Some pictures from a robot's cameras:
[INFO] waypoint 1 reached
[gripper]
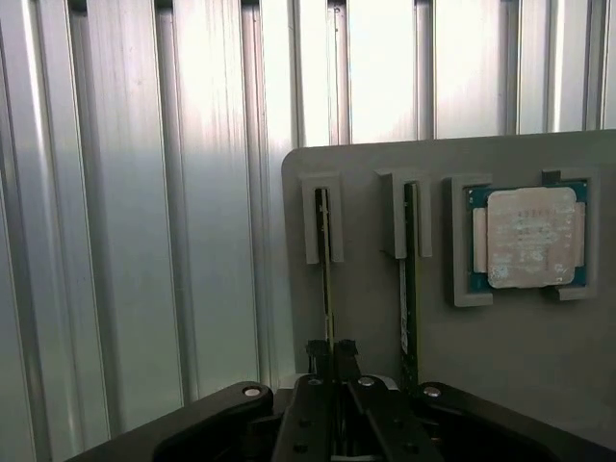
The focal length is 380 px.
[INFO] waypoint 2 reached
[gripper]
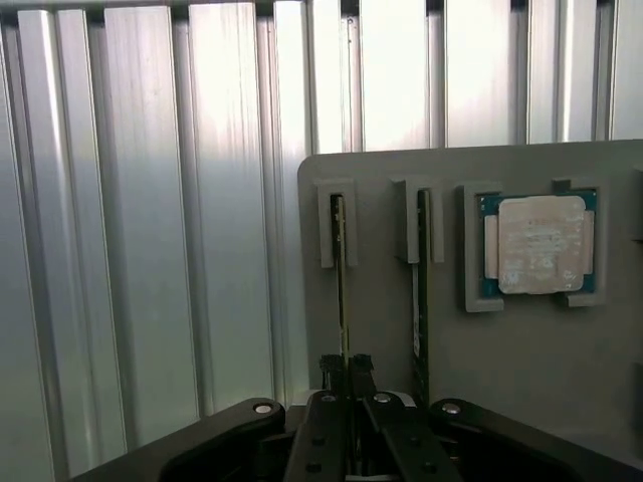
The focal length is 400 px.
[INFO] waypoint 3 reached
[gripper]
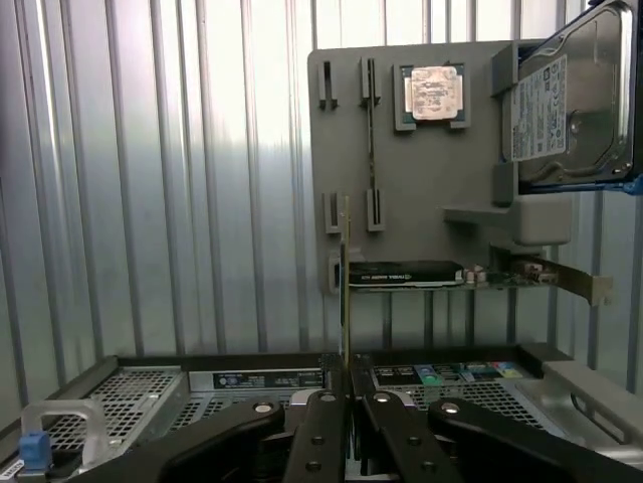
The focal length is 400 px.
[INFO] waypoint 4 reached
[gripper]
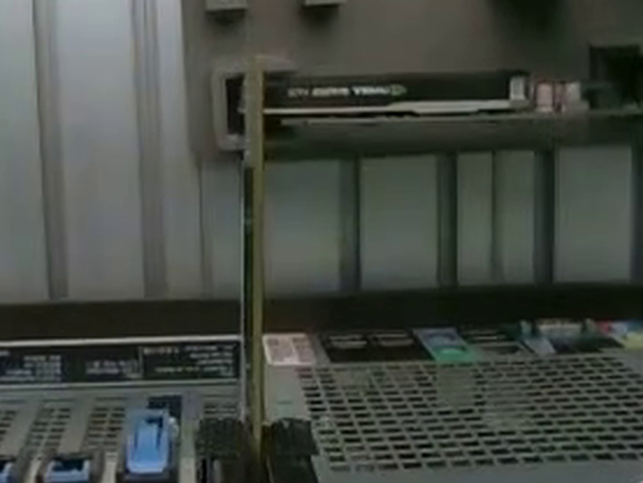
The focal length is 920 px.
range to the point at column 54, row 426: 31 centimeters
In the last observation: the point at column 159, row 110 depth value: 36 centimeters
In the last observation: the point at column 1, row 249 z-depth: 36 centimeters
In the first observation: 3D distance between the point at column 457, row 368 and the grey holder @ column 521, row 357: 3 centimeters
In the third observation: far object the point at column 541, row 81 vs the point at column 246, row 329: The point at column 246, row 329
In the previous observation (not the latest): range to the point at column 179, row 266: 37 centimeters
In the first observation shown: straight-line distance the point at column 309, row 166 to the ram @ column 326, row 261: 5 centimeters
